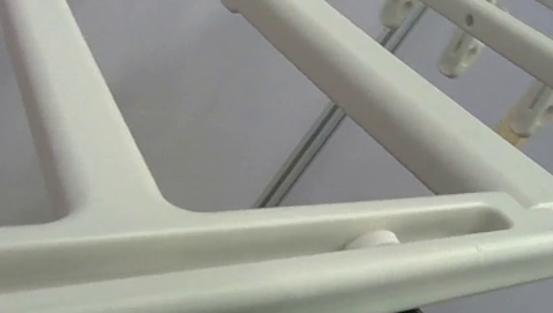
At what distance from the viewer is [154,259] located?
0.087 meters

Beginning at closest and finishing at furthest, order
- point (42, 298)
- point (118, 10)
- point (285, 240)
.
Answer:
point (42, 298), point (285, 240), point (118, 10)

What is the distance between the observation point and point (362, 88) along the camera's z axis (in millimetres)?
173

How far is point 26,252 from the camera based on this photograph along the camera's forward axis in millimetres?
78

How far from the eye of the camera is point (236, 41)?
27.61 inches

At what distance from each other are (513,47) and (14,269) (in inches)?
8.92

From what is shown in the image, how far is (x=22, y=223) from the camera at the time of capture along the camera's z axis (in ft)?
2.116

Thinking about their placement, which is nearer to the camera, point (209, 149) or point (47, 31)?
point (47, 31)

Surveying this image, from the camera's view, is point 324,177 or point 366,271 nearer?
point 366,271

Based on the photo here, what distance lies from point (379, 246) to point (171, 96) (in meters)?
0.605

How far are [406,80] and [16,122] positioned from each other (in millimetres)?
473

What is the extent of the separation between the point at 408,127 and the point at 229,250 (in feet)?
0.266

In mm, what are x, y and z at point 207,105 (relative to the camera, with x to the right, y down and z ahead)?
(-85, -62, 742)

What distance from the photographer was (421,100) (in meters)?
0.164

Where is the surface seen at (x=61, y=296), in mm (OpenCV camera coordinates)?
(-26, 17, 73)

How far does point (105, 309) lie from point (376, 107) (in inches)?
4.40

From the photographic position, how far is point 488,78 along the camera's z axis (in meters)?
0.840

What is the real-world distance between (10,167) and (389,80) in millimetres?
508

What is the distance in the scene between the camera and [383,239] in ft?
0.345

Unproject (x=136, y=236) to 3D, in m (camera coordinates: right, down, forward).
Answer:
(-0.020, 0.012, 0.086)

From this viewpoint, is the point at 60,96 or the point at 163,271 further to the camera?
the point at 60,96

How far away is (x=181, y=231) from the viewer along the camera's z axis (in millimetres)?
89

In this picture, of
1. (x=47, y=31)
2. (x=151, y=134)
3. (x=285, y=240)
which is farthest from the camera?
(x=151, y=134)
